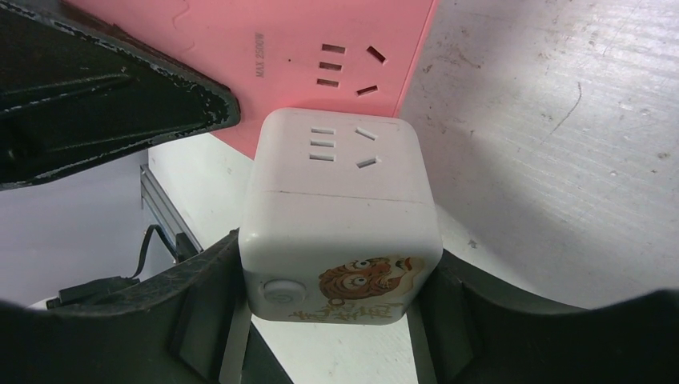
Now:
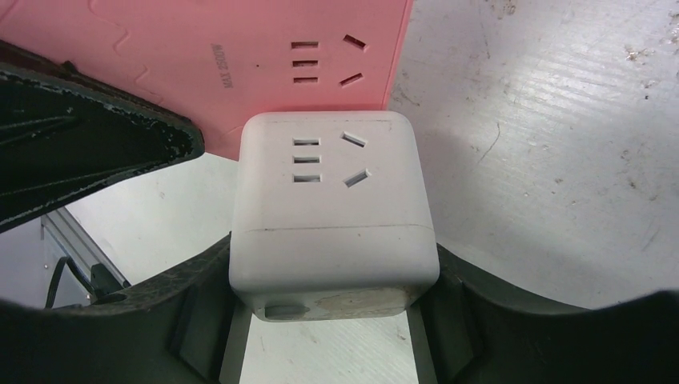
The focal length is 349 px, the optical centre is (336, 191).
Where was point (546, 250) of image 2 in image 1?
[638, 245]
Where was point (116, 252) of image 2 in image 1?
[194, 223]
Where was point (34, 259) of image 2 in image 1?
[136, 226]
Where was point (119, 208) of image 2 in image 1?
[196, 182]
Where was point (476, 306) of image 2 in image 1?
on the gripper
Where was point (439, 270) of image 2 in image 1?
on the gripper
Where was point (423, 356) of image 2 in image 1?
on the gripper
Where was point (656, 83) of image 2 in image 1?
out of view
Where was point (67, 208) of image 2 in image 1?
[159, 180]
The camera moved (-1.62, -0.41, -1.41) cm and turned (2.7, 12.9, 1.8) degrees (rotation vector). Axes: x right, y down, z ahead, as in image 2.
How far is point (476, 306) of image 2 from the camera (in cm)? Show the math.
Match in image 1: it moves with the camera, so can't triangulate
Depth by eye ≈ 7.1 cm
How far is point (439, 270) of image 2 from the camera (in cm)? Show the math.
Match in image 1: it moves with the camera, so can't triangulate
Depth by eye ≈ 9.2 cm
